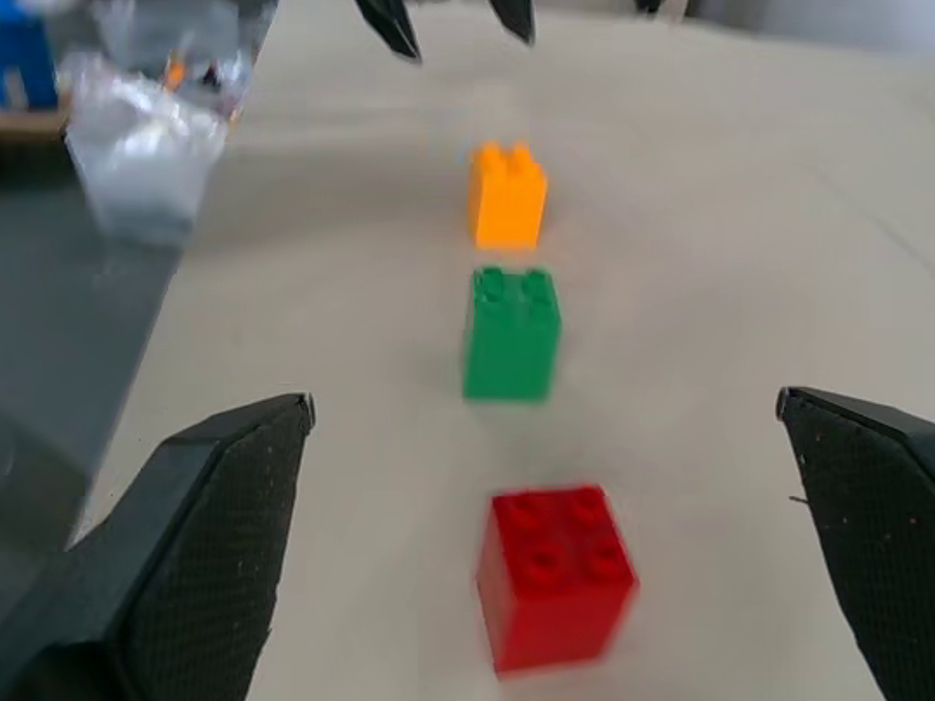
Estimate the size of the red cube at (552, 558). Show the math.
Actual size ≈ 4.6 cm
Edge pixels: (541, 490), (571, 663)
Size in the image = √((571 - 541)² + (663 - 490)²) = 176 px
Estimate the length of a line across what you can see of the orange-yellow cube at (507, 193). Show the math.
Actual size ≈ 5.0 cm
Edge pixels: (507, 146), (507, 250)
Size in the image = 250 - 146 = 104 px
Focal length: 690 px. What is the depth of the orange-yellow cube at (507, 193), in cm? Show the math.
Distance = focal length × actual size / size in the image = 690 × 5.0 / 104 = 33.2 cm
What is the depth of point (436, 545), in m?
0.203
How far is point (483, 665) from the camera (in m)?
0.178
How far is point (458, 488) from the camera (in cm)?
22.1
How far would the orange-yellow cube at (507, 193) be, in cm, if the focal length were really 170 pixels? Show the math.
Distance = focal length × actual size / size in the image = 170 × 5.0 / 104 = 8.2 cm
